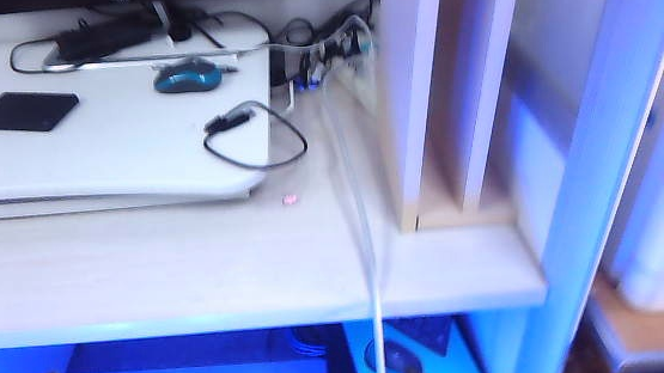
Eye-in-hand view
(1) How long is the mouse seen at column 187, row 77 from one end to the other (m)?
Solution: about 0.089 meters
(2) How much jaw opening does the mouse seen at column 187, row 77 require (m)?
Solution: about 0.049 meters
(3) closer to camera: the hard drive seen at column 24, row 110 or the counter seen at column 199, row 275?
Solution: the counter
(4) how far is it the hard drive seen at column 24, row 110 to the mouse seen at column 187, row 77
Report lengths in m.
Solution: about 0.225 meters
